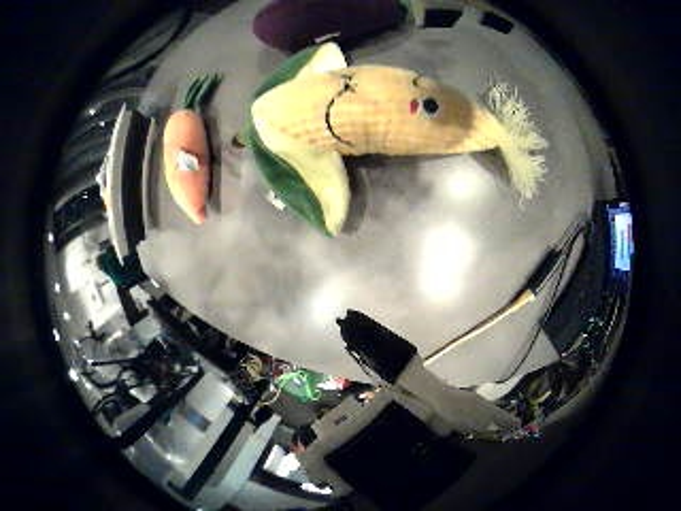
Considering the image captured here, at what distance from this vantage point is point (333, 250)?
15.7 centimetres

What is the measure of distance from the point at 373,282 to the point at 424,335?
0.099m

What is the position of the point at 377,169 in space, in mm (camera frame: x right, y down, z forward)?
(33, -69, 123)

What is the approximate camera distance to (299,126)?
0.241 feet

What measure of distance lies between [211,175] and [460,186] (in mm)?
281

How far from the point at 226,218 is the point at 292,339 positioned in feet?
0.651

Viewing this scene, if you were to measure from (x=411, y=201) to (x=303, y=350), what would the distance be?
25.3 cm

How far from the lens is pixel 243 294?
217 millimetres

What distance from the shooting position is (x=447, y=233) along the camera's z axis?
125 mm

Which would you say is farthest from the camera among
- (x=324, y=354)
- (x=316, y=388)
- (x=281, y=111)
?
(x=316, y=388)

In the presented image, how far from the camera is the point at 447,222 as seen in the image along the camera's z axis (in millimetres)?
122

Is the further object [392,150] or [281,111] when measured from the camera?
[392,150]

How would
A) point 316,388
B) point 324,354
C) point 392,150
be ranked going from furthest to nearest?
point 316,388
point 324,354
point 392,150

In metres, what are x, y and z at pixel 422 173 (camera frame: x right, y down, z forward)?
(0.069, -0.065, 0.114)

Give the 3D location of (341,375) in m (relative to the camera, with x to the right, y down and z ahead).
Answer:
(0.006, 0.212, 0.231)

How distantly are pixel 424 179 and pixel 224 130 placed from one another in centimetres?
23.0

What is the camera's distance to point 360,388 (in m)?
0.856

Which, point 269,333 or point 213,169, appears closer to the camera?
point 213,169

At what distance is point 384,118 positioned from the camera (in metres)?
0.067

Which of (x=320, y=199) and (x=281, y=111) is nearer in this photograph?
(x=281, y=111)

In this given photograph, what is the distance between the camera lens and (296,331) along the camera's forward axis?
0.697ft

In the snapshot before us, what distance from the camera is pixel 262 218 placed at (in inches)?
6.46

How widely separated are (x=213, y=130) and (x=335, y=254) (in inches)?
9.02
